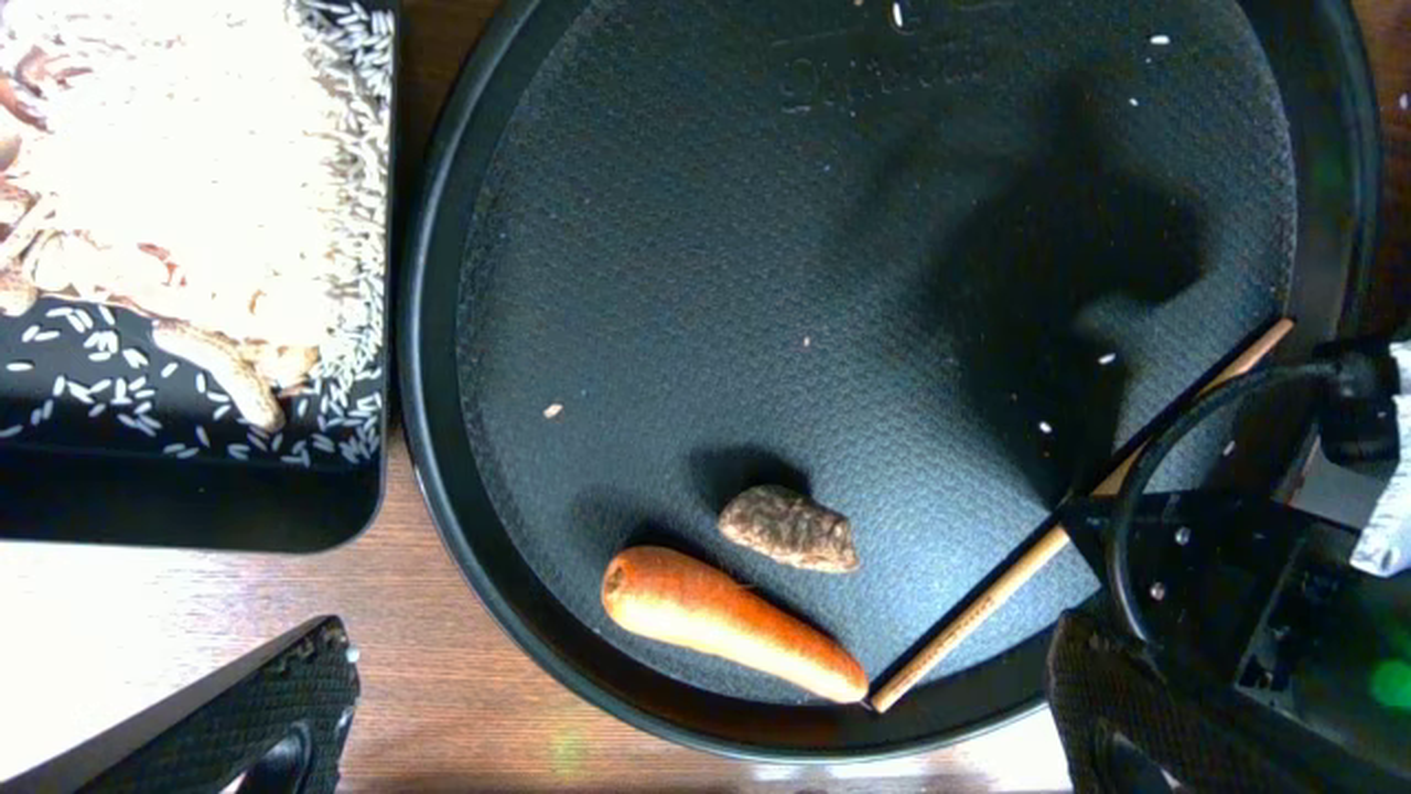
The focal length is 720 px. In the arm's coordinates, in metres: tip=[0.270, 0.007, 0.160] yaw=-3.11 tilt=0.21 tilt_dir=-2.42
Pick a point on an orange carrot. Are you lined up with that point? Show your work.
Orange carrot: pixel (728, 625)
Spot straight below the gripper: (628, 342)
Error right in the picture ≈ 0.035 m
Error up in the picture ≈ -0.111 m
Picture right, in the arm's axes = (cos(yaw), sin(yaw)) = (cos(-3.11), sin(-3.11)) = (-1.000, -0.032)
Picture up, in the arm's axes = (-sin(yaw), cos(yaw)) = (0.032, -1.000)
Move = error right · picture right + error up · picture up = 0.035 · (-1.000, -0.032) + (-0.111) · (0.032, -1.000) = (-0.039, 0.110) m
Goal = tip + move = (0.270, 0.007) + (-0.039, 0.110) = (0.231, 0.117) m
Length of the move = √((-0.039)² + 0.110²) = 0.117 m
Lined up (within 0.02 m)? 0.117 ≥ 0.02, so no
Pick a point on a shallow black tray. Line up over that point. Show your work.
Shallow black tray: pixel (199, 477)
Spot straight below the gripper: (628, 342)
Error right in the picture ≈ -0.145 m
Error up in the picture ≈ -0.039 m
Picture right, in the arm's axes = (cos(yaw), sin(yaw)) = (cos(-3.11), sin(-3.11)) = (-1.000, -0.032)
Picture up, in the arm's axes = (-sin(yaw), cos(yaw)) = (0.032, -1.000)
Move = error right · picture right + error up · picture up = -0.145 · (-1.000, -0.032) + (-0.039) · (0.032, -1.000) = (0.144, 0.044) m
Goal = tip + move = (0.270, 0.007) + (0.144, 0.044) = (0.414, 0.051) m
Length of the move = √(0.144² + 0.044²) = 0.151 m
Lined up before the move (within 0.02 m)? 0.151 ≥ 0.02, so no
